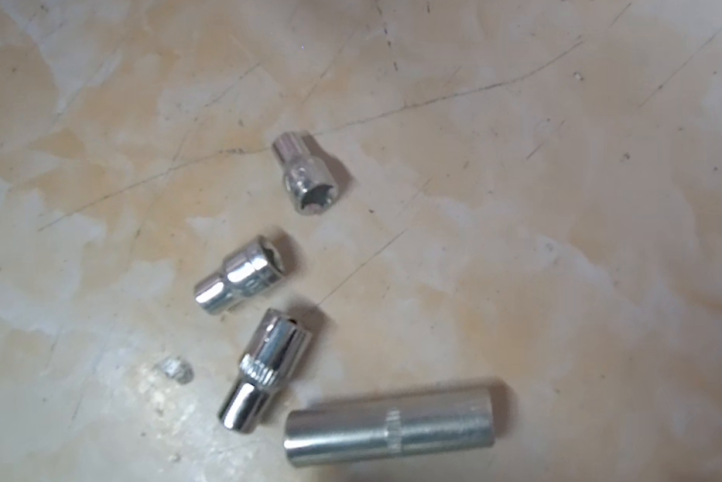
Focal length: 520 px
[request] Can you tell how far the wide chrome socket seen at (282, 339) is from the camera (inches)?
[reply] approximately 4.7 in
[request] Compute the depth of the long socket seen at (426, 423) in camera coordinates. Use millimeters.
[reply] approximately 114 mm
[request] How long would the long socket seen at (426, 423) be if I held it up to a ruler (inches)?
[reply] approximately 1.8 in
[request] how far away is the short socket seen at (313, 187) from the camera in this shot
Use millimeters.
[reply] approximately 123 mm
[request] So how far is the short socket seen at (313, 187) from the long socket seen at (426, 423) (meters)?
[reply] approximately 0.057 m
